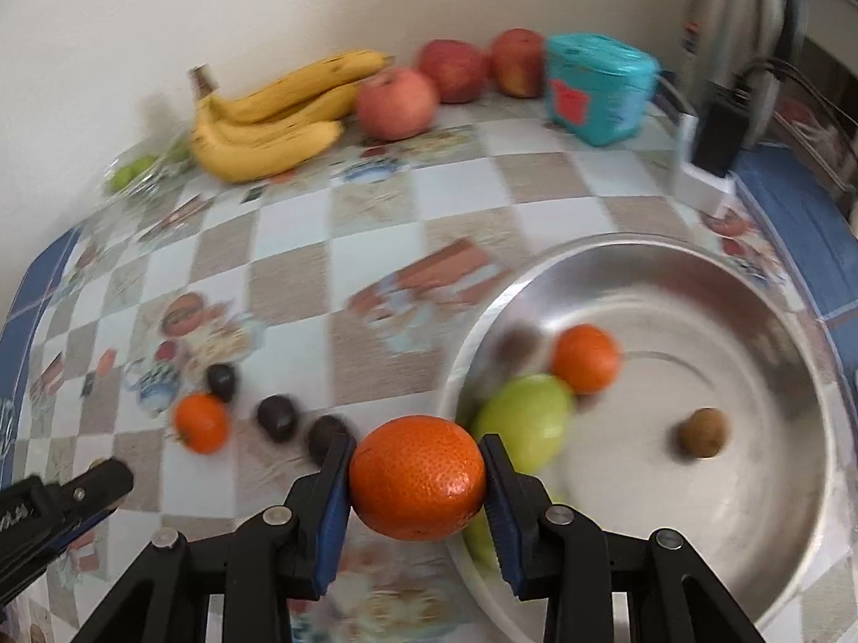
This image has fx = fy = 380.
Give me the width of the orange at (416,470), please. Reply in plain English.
I'd say 35 mm.
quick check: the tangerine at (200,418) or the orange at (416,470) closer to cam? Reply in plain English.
The orange is nearer.
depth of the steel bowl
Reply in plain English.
Looks like 180 mm.
